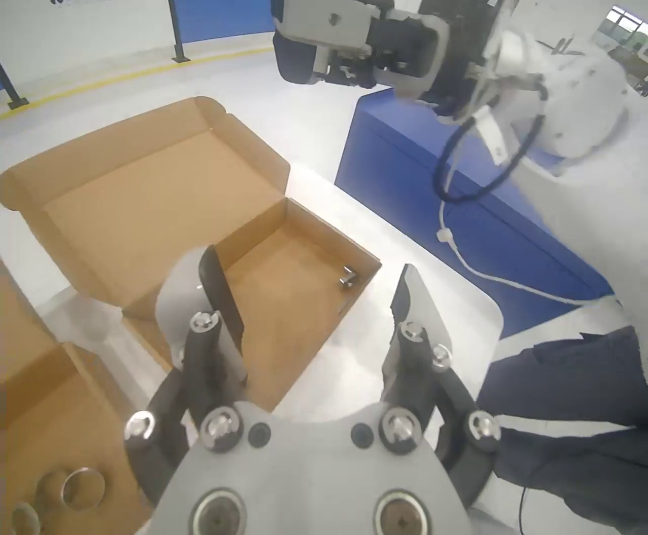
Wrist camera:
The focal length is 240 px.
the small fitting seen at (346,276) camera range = 43.6cm.
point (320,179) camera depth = 59.4cm.
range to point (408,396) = 7.2cm.
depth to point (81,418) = 28.0cm.
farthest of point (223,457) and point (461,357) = Point (461,357).
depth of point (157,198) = 37.4cm.
